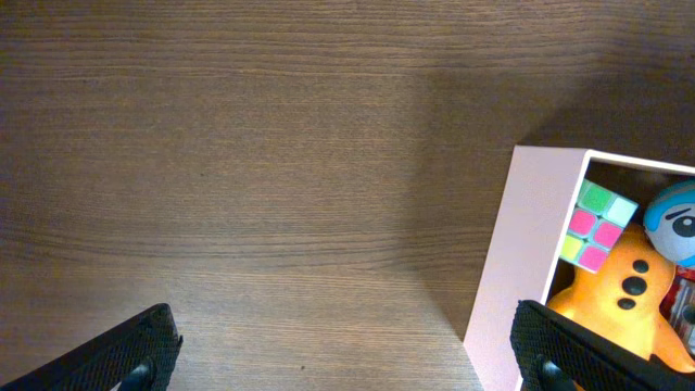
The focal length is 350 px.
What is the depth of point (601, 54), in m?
0.28
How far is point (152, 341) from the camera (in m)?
0.08
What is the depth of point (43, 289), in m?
0.34
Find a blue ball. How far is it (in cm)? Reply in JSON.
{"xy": [669, 215], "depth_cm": 22.9}
